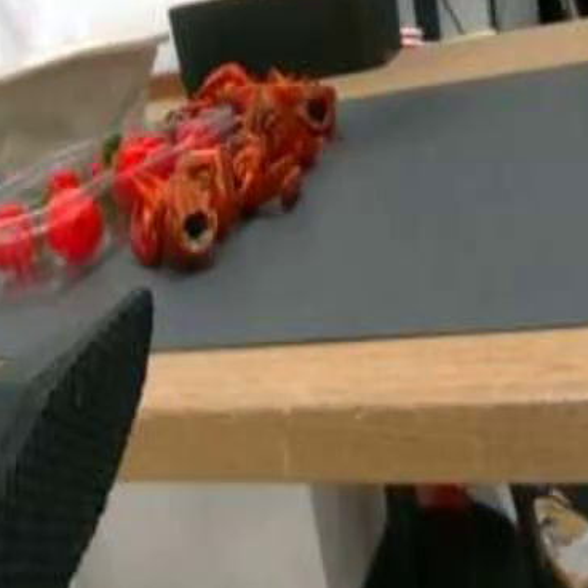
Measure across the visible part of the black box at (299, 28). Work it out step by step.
True span ~ 23.8 cm
Edge pixels: (176, 52), (396, 11)
Span in pixels = sqrt((396 - 176)**2 + (52 - 11)**2) = 224 px
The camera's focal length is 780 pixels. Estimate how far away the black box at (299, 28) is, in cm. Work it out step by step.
Depth = focal length * true span / span in pixels = 780 * 23.8 / 224 = 82.9 cm
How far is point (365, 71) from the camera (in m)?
0.81
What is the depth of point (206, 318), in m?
0.31
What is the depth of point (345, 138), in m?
0.54
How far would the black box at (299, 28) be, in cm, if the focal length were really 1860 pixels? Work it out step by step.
Depth = focal length * true span / span in pixels = 1860 * 23.8 / 224 = 197.6 cm
